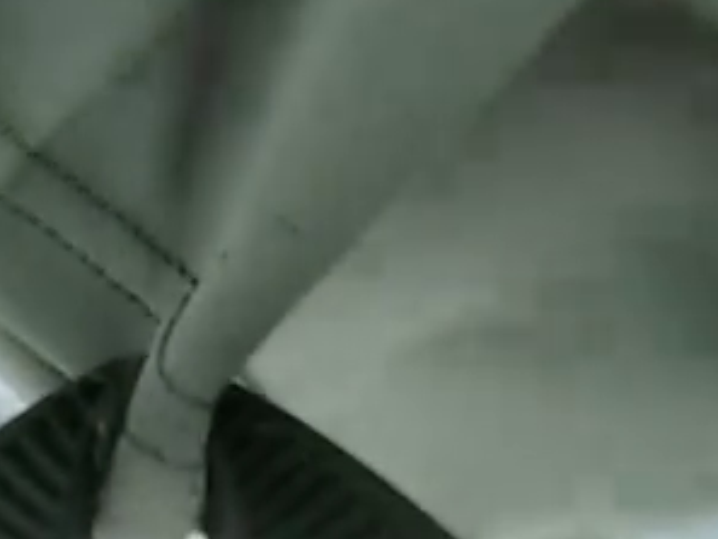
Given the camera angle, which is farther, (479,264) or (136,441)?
(479,264)

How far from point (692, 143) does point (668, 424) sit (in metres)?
0.043

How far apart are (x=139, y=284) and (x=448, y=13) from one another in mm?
54

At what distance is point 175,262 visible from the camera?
0.146 m

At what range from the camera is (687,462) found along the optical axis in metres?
0.175

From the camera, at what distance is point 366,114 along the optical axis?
0.471ft

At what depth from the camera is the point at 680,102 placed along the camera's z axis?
0.156 m

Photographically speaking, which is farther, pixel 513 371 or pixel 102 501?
pixel 513 371

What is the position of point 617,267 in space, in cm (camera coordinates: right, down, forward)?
(3.7, -0.1, 16.4)

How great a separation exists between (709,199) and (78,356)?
91mm

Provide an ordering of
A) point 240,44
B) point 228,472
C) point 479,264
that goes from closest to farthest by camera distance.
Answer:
1. point 228,472
2. point 240,44
3. point 479,264

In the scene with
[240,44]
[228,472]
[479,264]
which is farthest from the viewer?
[479,264]

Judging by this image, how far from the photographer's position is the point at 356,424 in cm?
17.4

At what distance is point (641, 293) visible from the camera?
165 millimetres

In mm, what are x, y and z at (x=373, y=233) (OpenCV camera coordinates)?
(2, -5, 156)

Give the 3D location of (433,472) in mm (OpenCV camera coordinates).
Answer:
(11, 32, 176)

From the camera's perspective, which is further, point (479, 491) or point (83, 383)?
point (479, 491)

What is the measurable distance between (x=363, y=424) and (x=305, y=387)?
0.011 meters

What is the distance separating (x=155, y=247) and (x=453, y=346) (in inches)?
1.95

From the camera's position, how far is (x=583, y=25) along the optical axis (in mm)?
151

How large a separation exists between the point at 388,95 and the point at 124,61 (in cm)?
3.5

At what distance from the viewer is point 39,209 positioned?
0.142 metres

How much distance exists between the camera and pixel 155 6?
140 millimetres
